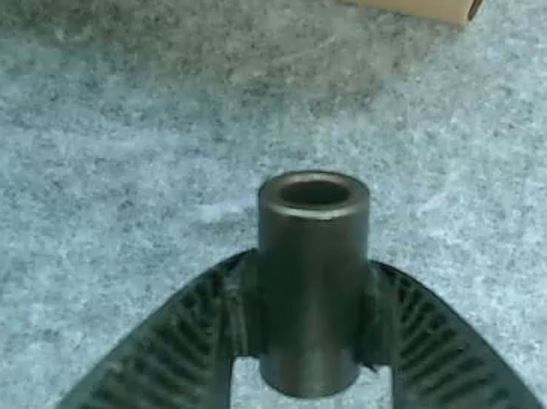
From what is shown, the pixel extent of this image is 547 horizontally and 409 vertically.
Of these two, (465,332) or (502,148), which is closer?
(465,332)

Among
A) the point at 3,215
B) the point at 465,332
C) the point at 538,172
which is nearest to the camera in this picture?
the point at 465,332

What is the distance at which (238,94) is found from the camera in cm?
17.1

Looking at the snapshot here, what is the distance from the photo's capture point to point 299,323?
0.375 feet

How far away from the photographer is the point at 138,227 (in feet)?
0.568

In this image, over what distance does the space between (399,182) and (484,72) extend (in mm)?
35

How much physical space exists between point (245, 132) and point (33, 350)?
7.3 cm

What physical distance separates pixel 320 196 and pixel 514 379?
45 millimetres

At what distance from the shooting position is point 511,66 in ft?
0.526

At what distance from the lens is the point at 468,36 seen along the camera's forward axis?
0.162 m

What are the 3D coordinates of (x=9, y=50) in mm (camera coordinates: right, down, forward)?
(-68, -40, 181)

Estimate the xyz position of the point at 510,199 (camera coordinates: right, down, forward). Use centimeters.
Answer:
(5.7, -0.1, 15.9)

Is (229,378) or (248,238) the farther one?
(248,238)

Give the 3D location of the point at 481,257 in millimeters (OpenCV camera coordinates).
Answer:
(50, 13, 159)

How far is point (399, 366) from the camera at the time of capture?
0.323 ft

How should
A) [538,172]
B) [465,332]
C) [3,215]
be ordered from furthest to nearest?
[3,215]
[538,172]
[465,332]

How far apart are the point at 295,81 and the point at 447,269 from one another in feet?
0.197

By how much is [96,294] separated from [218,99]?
0.185 ft

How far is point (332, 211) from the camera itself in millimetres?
107

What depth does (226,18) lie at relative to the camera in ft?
0.566

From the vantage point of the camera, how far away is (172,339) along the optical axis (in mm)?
103

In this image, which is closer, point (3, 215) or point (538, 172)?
point (538, 172)
